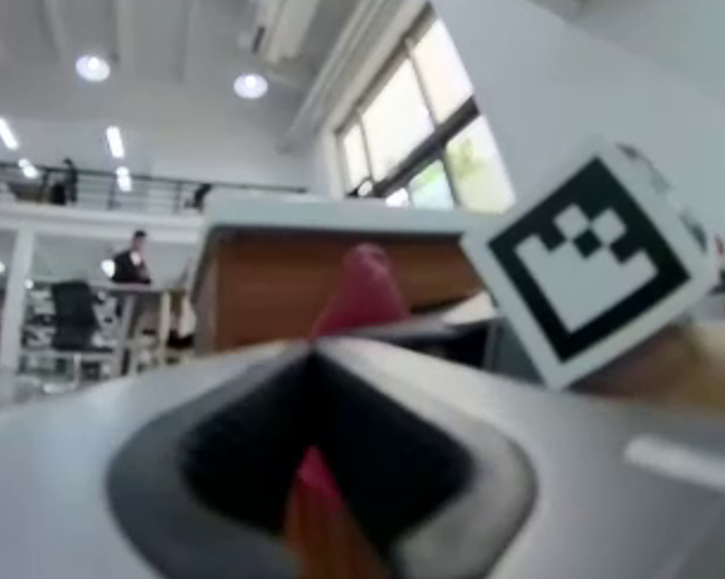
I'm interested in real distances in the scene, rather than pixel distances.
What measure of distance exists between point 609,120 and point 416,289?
107.60 inches

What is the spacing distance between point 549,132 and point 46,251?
7.75 meters

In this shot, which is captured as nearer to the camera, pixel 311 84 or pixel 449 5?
pixel 449 5

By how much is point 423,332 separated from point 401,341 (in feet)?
0.04

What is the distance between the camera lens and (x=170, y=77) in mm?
5515

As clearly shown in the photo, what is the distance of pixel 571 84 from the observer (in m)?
2.29

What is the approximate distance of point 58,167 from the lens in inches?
181.89

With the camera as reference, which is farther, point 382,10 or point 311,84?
point 311,84

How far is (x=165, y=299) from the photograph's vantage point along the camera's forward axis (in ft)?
4.87

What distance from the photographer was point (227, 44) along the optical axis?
499.4 cm

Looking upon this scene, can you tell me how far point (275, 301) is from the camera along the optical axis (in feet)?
0.81

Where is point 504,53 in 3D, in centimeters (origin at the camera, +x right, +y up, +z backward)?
(138.0, 201.6, -269.8)

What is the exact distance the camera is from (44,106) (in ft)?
14.42

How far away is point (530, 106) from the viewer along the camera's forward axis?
2.64 meters

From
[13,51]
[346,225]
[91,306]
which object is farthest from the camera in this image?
[13,51]

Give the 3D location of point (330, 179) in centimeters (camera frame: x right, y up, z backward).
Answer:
(-54.9, 192.1, -613.9)

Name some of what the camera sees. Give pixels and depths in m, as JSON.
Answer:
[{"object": "cloth", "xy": [361, 284], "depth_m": 0.234}]

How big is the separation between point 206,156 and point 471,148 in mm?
4768
